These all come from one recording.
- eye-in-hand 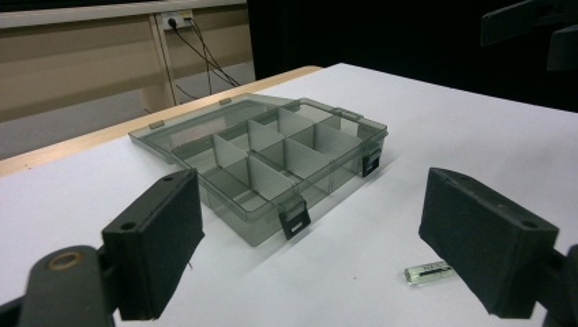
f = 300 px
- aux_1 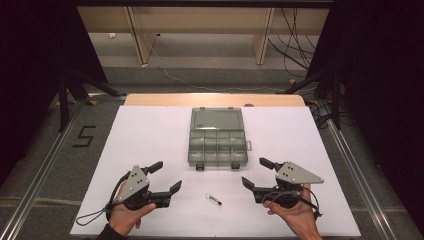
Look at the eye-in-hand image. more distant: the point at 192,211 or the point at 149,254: the point at 192,211
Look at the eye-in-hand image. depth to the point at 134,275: 64 mm
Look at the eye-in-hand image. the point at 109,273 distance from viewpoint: 60 mm
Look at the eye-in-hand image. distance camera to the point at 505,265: 65 mm
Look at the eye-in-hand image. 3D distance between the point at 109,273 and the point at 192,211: 30 mm
